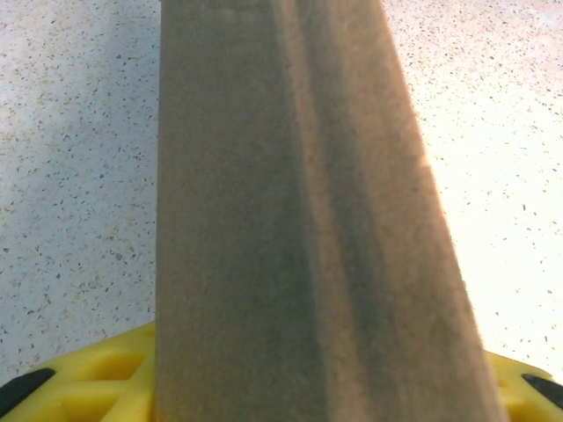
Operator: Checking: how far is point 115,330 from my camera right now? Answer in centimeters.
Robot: About 21.4 centimetres from the camera.
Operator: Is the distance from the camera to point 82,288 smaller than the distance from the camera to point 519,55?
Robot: yes
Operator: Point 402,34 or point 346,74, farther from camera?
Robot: Point 402,34, by depth.
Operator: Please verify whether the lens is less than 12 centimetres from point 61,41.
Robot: no
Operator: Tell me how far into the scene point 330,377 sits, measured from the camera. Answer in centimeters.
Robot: Approximately 4.9 centimetres.
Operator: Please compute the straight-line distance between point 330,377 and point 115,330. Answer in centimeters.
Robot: Best guess: 20.5 centimetres.
